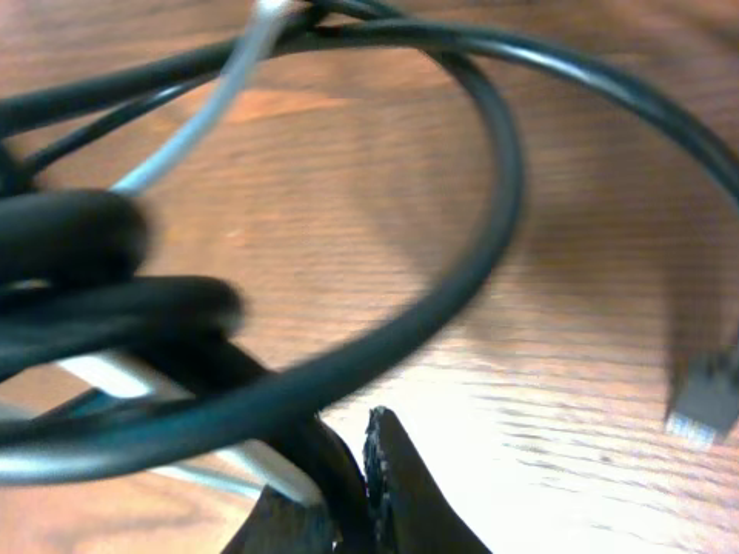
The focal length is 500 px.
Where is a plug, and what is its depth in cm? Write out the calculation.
Position in the image: (718, 391)
Edges: (693, 441), (727, 369)
Apparent size = √((727 - 693)² + (441 - 369)²) = 80 px
True size ≈ 2.3 cm
Distance = focal length · true size / apparent size = 500 · 2.3 / 80 = 14.4 cm
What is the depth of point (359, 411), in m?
0.19
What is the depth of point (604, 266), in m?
0.16
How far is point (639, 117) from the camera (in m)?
0.15
